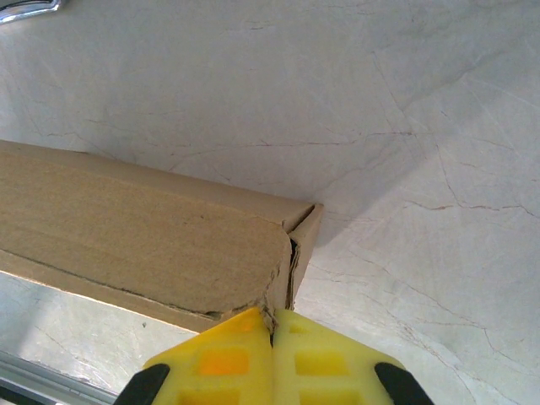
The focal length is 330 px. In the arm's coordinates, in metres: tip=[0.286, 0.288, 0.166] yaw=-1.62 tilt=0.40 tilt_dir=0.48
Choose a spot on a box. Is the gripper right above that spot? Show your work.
Box: pixel (186, 252)
Spot straight below the gripper: (310, 237)
Error right in the image ≈ -0.036 m
Error up in the image ≈ 0.014 m, ignoring height (the point only appears below the landing spot because of the viewpoint)
Image right, in the arm's axes = (cos(yaw), sin(yaw)) = (cos(-1.62), sin(-1.62)) = (-0.049, -0.999)
Image up, in the arm's axes = (-sin(yaw), cos(yaw)) = (0.999, -0.049)
Move = error right × image right + error up × image up = -0.036 × (-0.049, -0.999) + 0.014 × (0.999, -0.049) = (0.016, 0.035) m
Target = tip + move = (0.286, 0.288) + (0.016, 0.035) = (0.302, 0.323) m
Length of the move = √(0.016² + 0.035²) = 0.038 m
Lined up (within 0.02 m)? 0.038 ≥ 0.02, so no
